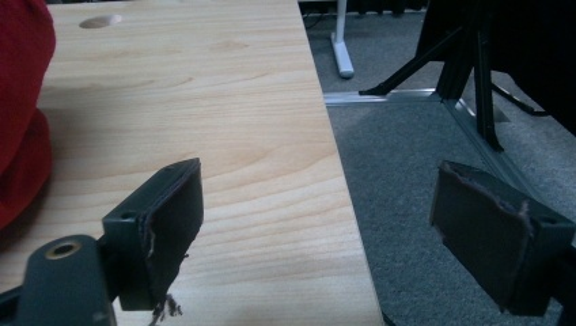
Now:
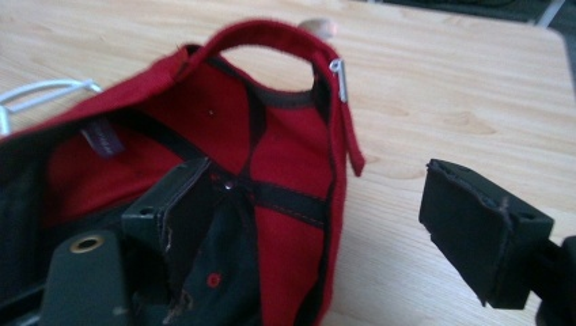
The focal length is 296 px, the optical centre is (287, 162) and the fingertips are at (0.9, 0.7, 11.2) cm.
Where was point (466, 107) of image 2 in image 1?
[228, 38]
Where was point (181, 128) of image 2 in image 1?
out of view
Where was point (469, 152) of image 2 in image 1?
[227, 60]
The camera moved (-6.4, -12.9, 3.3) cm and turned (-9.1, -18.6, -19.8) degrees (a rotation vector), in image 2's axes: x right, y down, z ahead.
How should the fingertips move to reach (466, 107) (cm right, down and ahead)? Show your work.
In image 1: (228, 38)
Lens distortion: small
Corrected for the turn = (228, 38) rotated by (9.1, 18.6, 19.8) degrees = (381, -20)
Parallax in y = -20 - 107 = -127 px
Pixels from centre = -20 - 162 = -182 px
Depth = (focal length * move down - pixels from centre * move ahead) / parallax = (296 * (-12.9) - (-182) * 3.3) / (-127) = (-3818.4 - (-600.6)) / (-127) = -3217.8 / (-127) = 25.3 cm
Right of the camera = (x - centre x) * depth / focal length = (466 - 287) * 25.3 / 296 = 15.3 cm
Down from the camera = (y - centre y) * depth / focal length = (107 - 162) * 25.3 / 296 = -4.7 cm
From the fingertips = (right, down, depth) - fingertips = (15.3, -4.7, 25.3) - (0.9, 0.7, 11.2) = (14.4, -5.4, 14.1) cm
Between the fingers? no
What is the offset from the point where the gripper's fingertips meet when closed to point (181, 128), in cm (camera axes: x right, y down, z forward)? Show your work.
In image 1: out of view, so can't triangulate
Depth by eye: about 20.7 cm
Right of the camera = (x - centre x) * depth / focal length = (181 - 287) * 20.7 / 296 = -7.4 cm
Down from the camera = (y - centre y) * depth / focal length = (128 - 162) * 20.7 / 296 = -2.4 cm
From the fingertips = (right, down, depth) - fingertips = (-7.4, -2.4, 20.7) - (0.9, 0.7, 11.2) = (-8.3, -3.1, 9.5) cm
Between the fingers? no
